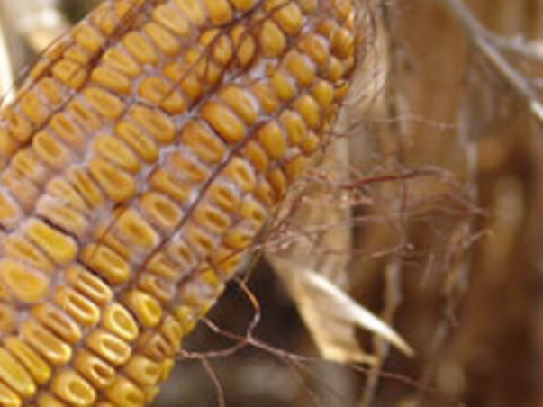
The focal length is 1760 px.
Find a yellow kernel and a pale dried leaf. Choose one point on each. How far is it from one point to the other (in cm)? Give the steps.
Yellow kernel: at (8, 370), depth: about 23.4 cm
Pale dried leaf: at (335, 316), depth: about 33.1 cm
Gap in the image plane: about 5.0 cm
Depth gap = 33.1 - 23.4 = 9.7 cm
Total distance = sqrt(gap in the image plane^2 + depth gap^2) = sqrt(5.0^2 + 9.7^2) = 10.9 cm
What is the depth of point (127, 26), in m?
0.240
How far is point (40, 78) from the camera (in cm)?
24.2
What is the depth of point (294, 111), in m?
0.242
